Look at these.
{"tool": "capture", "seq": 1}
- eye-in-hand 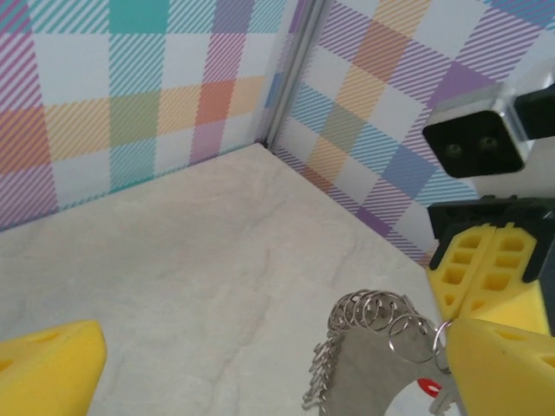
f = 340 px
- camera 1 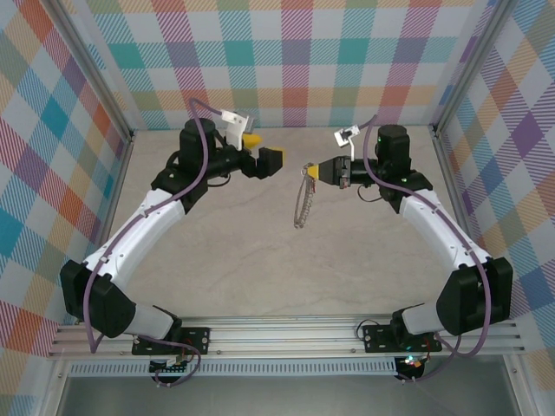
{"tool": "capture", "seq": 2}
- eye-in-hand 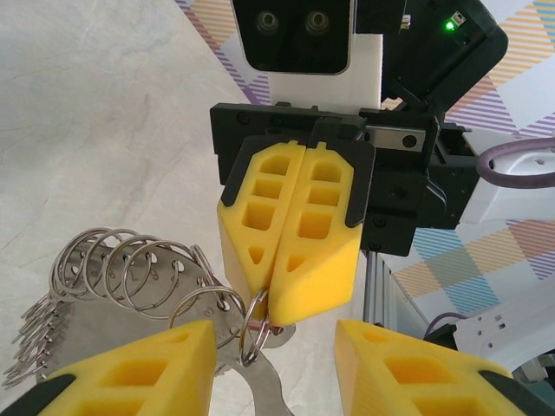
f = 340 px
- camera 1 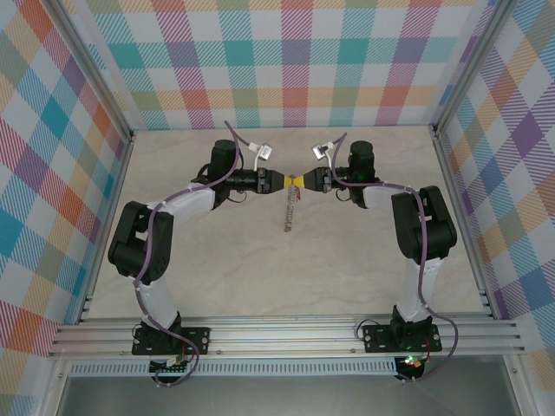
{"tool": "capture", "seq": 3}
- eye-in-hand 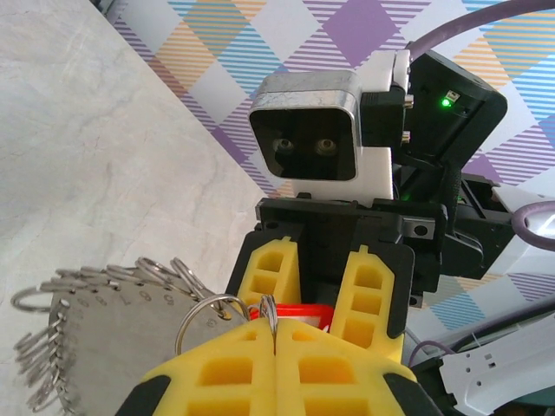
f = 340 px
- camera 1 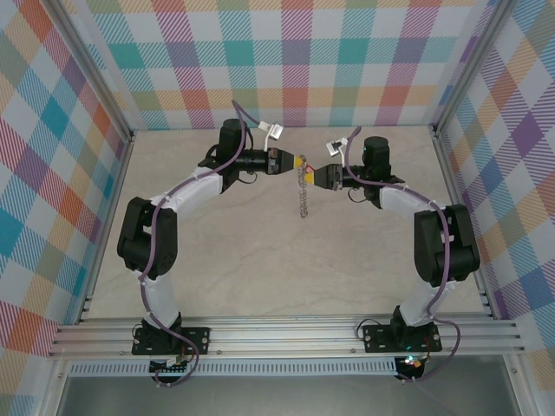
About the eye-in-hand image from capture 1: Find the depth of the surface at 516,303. ~0.139 m.
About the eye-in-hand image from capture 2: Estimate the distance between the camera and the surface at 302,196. ~0.117 m.
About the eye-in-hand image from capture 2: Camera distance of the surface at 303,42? ~0.122 m.
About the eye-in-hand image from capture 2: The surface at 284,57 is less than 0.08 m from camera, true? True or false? False.
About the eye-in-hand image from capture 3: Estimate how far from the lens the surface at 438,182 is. ~0.218 m.
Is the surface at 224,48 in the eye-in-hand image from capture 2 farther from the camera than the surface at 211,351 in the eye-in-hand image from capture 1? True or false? True.
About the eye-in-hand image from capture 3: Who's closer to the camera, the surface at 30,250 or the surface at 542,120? The surface at 30,250.
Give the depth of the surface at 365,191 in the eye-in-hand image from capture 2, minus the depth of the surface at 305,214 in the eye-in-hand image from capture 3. -0.052 m.
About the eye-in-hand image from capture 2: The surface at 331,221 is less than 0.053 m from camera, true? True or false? False.
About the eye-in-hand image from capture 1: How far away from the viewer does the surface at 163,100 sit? ~0.568 m.
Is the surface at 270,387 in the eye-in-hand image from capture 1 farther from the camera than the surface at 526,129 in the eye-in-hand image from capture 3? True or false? False.
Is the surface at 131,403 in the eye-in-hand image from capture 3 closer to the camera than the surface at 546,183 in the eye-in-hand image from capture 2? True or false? True.
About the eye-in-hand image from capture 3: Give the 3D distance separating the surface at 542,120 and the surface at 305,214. ~0.601 m.
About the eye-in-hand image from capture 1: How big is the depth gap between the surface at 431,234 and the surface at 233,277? ~0.201 m.
